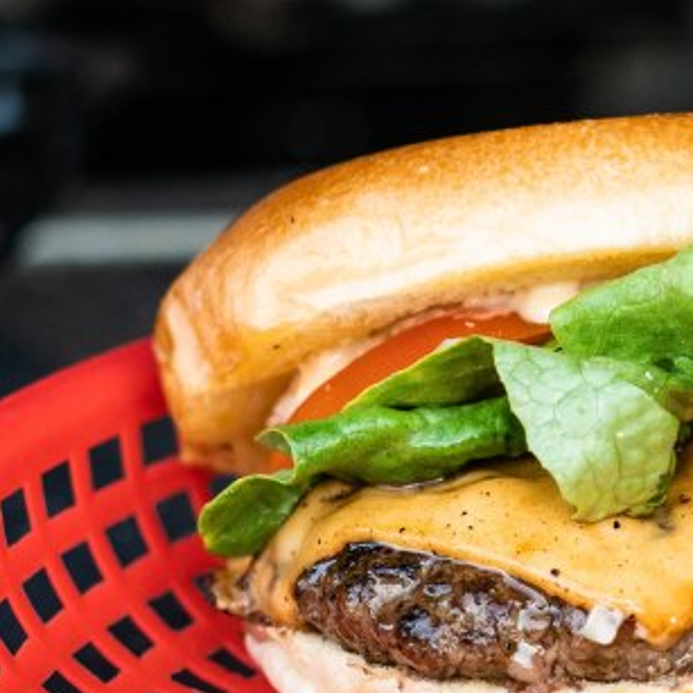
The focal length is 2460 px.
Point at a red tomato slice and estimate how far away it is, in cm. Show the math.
Location: (405, 357)
Edge pixels: (272, 454), (511, 312)
Apparent size = sqrt((511 - 272)^2 + (454 - 312)^2) = 278 px
Physical size: about 4.2 cm
Distance = focal length * physical size / apparent size = 2460 * 4.2 / 278 = 37.2 cm
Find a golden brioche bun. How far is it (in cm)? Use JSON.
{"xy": [488, 242], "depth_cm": 35.5}
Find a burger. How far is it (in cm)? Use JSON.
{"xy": [583, 427], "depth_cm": 34.2}
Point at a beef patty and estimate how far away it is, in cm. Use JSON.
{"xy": [549, 628], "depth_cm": 34.3}
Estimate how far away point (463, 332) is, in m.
0.36
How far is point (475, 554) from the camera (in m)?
0.35
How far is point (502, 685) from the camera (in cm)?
34.8
